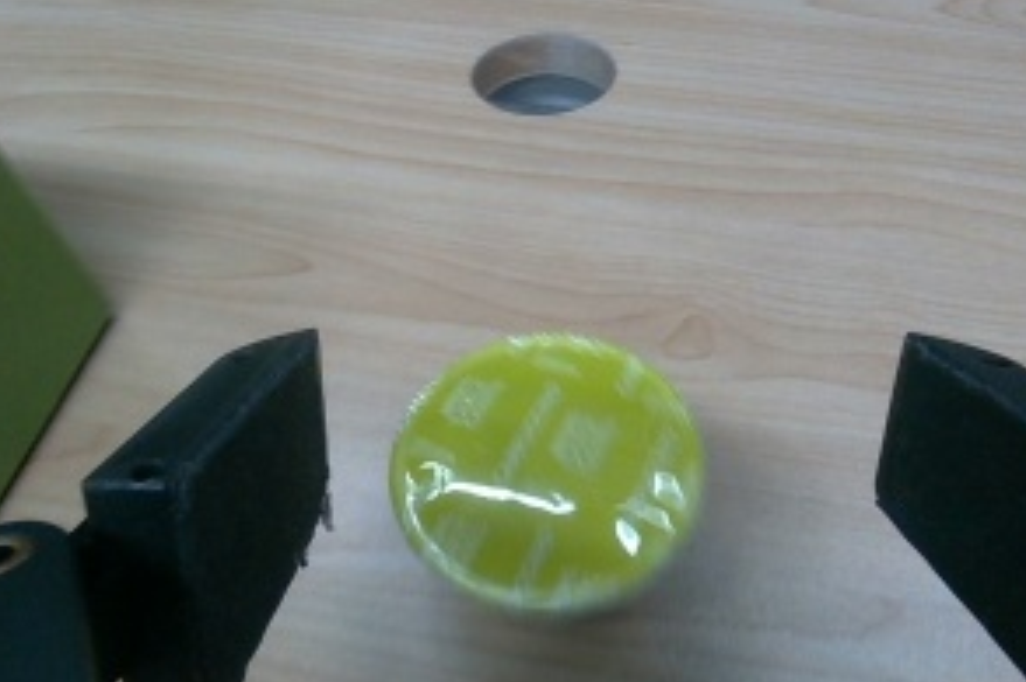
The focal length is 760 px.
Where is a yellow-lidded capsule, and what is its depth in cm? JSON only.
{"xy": [548, 466], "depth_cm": 12.4}
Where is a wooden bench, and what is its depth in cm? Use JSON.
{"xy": [908, 190], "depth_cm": 21.7}
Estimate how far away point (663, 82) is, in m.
0.257
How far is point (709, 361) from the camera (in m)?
0.184
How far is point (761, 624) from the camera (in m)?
0.145
